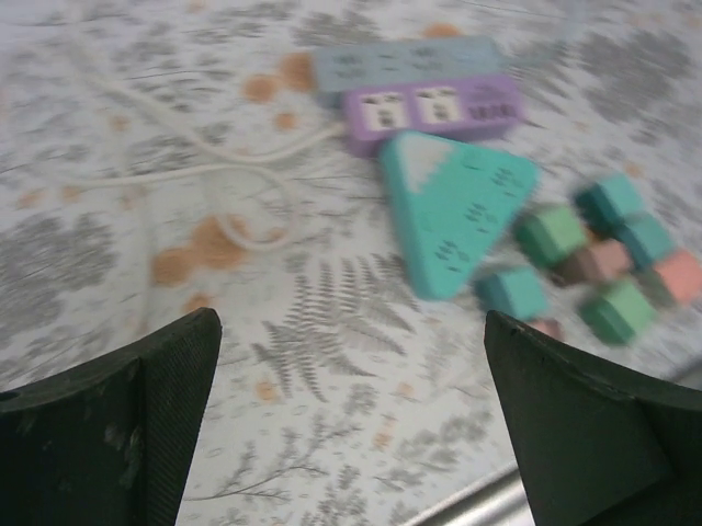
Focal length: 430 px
Depth reading at the spot at pixel 125,151?
About 0.347 meters.
How far is the spot at pixel 125,254 from me, looking through this camera?
About 0.330 meters.
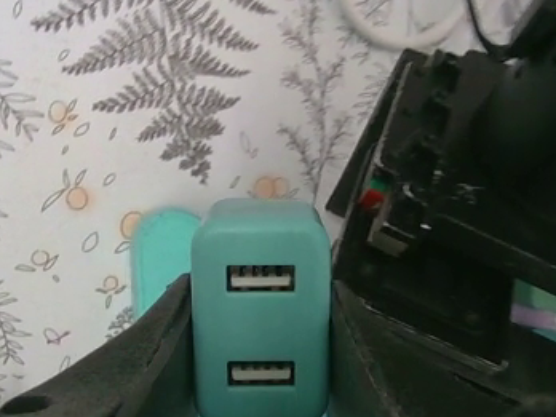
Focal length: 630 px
Depth reading at the spot at pixel 536,355?
About 0.166 meters.
How far is the spot at pixel 253,242 from me, looking through this camera?
About 0.114 meters.
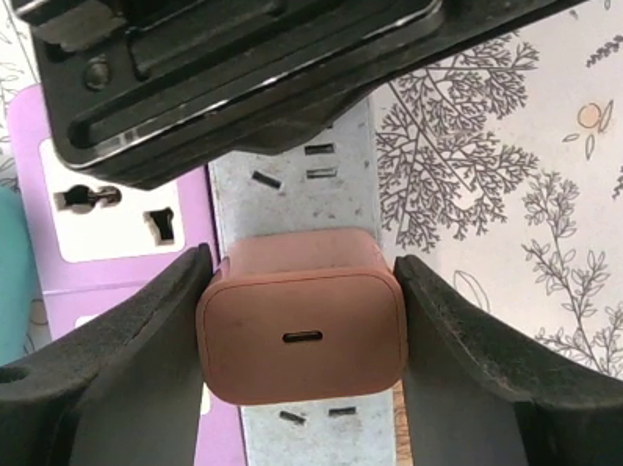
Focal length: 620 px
Depth reading at the spot at pixel 446,372?
About 0.091 meters.
How far is the spot at pixel 340,291 from me, looking through this camera?
About 0.123 meters.
